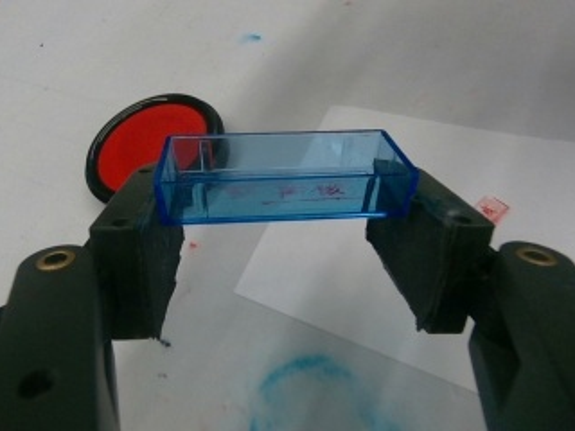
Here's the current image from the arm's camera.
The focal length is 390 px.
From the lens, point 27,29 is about 11.3in away.
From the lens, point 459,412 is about 4.7in away.
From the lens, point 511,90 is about 7.1in away.
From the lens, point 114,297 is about 2.7in away.
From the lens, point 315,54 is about 8.5in away.
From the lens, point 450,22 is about 8.3in away.
